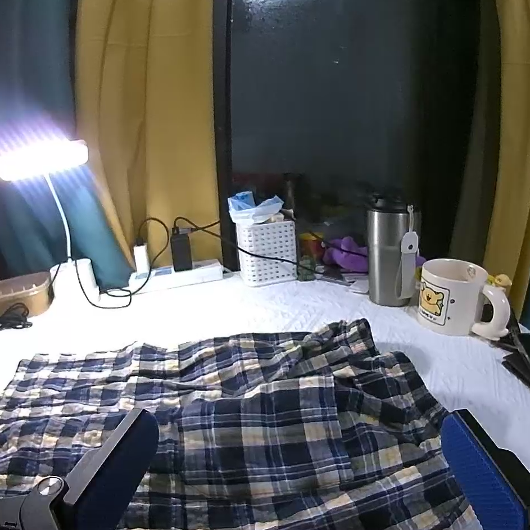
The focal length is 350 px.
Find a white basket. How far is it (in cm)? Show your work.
Pixel: (273, 240)
Opposite edges: (265, 223), (271, 283)
Apparent span = sqrt((271 - 265)^2 + (283 - 223)^2) = 60 px
Real span: about 11.0 cm
Depth = focal length * real span / apparent span = 350 * 11.0 / 60 = 64.2 cm
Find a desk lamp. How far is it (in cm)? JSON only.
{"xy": [57, 154], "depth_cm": 40.6}
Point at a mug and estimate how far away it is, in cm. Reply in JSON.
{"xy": [454, 293], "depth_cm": 41.4}
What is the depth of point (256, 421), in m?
0.250
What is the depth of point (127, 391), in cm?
33.6
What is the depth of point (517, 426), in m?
0.273
